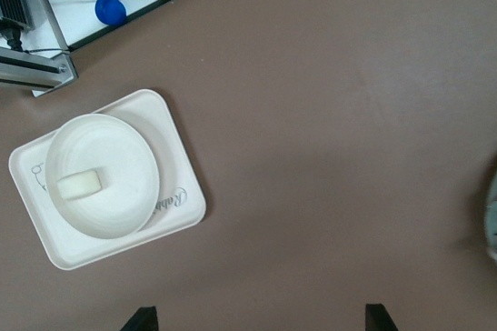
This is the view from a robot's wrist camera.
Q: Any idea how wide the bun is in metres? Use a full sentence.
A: A gripper closing on the bun needs an opening of about 0.040 m.
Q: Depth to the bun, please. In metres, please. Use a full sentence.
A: Seen from the camera, the bun lies at a depth of 0.567 m.
